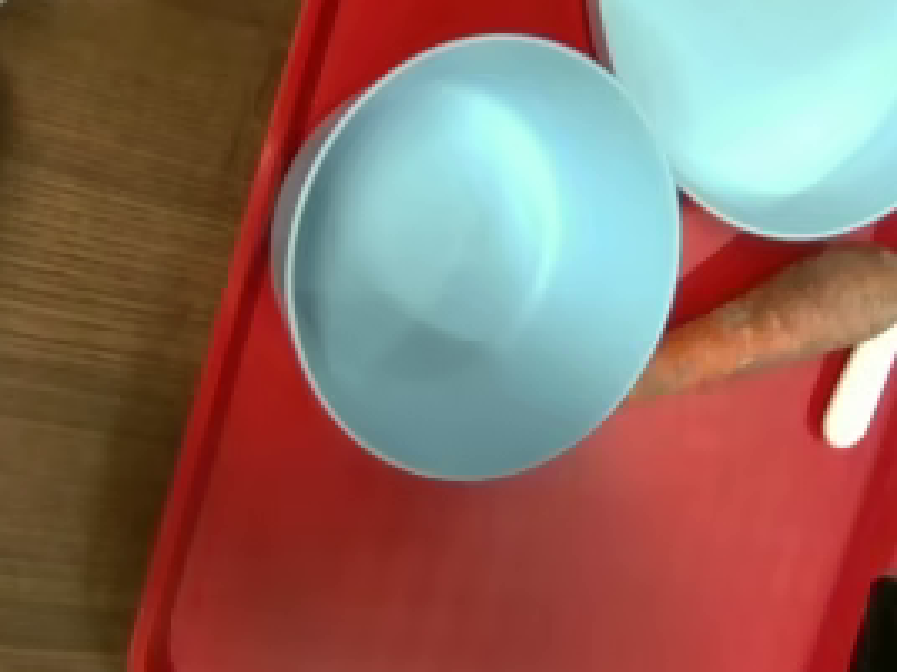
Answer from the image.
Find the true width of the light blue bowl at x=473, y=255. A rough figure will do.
11 cm wide.
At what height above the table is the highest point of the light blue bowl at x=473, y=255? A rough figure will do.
Its top is 5 cm up.
